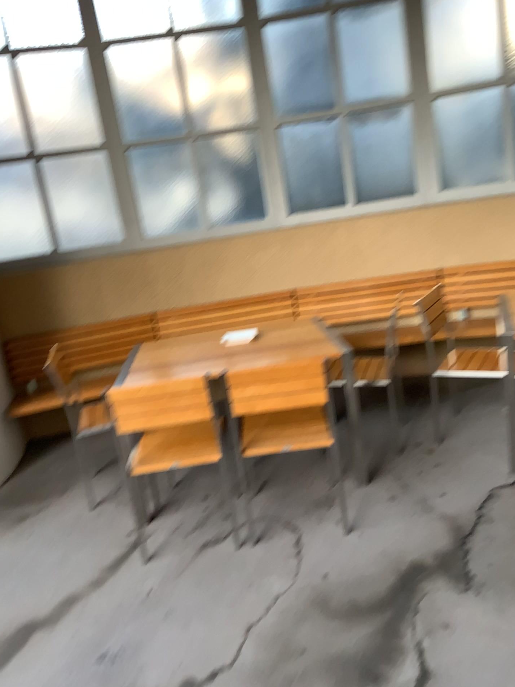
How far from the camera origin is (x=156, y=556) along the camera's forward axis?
266cm

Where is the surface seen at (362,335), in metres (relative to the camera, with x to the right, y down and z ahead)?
(0.75, -0.06, 4.11)

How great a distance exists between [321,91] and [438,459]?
108 inches

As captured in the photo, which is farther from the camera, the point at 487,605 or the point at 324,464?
the point at 324,464

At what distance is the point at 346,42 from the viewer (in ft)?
13.4

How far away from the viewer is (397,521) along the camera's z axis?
2.66 meters

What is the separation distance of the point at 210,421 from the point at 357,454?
3.85 ft

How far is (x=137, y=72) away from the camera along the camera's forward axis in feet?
13.6

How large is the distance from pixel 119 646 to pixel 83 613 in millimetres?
284

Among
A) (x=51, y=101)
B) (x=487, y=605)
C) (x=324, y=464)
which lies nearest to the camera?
(x=487, y=605)

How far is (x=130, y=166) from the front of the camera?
4252 mm

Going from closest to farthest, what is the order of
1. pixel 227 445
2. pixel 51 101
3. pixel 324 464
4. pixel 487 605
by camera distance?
pixel 487 605 → pixel 227 445 → pixel 324 464 → pixel 51 101

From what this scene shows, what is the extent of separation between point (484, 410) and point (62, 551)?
2.63 m

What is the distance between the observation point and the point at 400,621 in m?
2.06

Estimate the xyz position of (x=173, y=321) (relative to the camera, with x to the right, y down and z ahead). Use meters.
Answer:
(-0.64, -0.17, 4.37)

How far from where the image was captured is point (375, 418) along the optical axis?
3.79m

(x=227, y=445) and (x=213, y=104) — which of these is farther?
(x=213, y=104)

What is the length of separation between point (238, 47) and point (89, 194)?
4.99ft

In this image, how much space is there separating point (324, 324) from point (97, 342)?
5.55ft

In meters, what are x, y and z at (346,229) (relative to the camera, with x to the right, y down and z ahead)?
(0.67, -0.86, 4.33)

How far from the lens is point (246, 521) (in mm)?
2836

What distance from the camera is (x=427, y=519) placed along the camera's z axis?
2.65 metres
